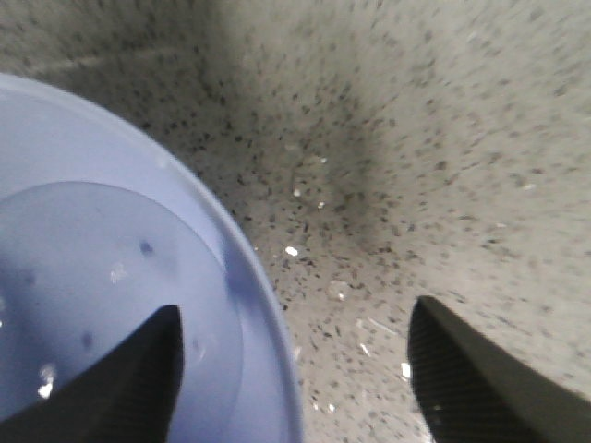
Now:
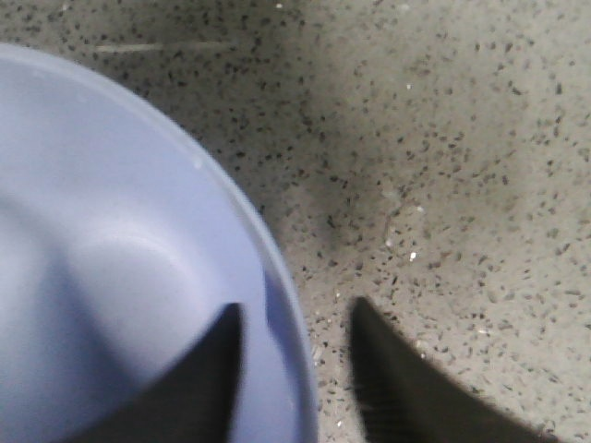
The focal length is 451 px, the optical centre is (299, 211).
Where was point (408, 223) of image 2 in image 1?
[312, 173]
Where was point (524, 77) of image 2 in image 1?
[399, 26]
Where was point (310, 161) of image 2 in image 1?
[214, 125]
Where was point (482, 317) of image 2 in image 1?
[389, 250]
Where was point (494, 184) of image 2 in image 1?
[384, 126]
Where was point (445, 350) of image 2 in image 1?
[360, 286]
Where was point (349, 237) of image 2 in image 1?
[259, 192]
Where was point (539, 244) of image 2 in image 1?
[431, 176]
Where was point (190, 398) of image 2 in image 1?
on the gripper
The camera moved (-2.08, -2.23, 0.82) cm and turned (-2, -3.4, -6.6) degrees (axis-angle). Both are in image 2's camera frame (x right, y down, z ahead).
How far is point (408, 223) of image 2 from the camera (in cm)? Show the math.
Match in image 1: (312, 173)
Lens distortion: small
Corrected for the turn = (312, 173) rotated by (2, 3.4, 6.6) degrees = (344, 160)
Parallax in x = 344 − 408 = -64 px
Pixels from centre = 344 − 299 = 45 px
Depth = (focal length × move right − pixels from centre × move ahead) / parallax = (451 × (-2.08) − 45 × 0.82) / (-64) = (-938.08 − 36.9) / (-64) = -974.98 / (-64) = 15.2 cm
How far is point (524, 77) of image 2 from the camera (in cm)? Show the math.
Match in image 1: (399, 26)
Lens distortion: small
Corrected for the turn = (399, 26) rotated by (2, 3.4, 6.6) degrees = (451, 19)
Parallax in x = 451 − 524 = -73 px
Pixels from centre = 451 − 299 = 152 px
Depth = (focal length × move right − pixels from centre × move ahead) / parallax = (451 × (-2.08) − 152 × 0.82) / (-73) = (-938.08 − 124.64) / (-73) = -1062.72 / (-73) = 14.6 cm
